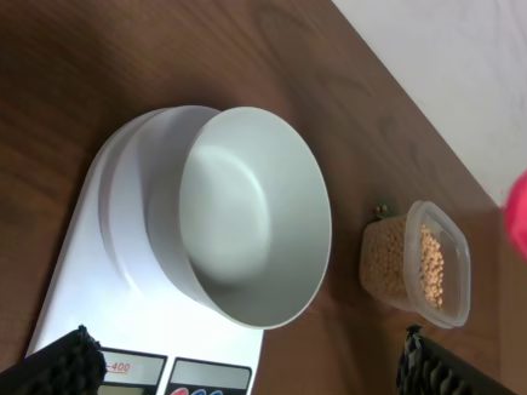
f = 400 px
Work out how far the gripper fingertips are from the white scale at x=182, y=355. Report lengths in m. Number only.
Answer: 0.158
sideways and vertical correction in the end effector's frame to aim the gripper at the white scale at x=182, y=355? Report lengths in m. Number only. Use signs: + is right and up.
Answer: [-0.043, -0.108]
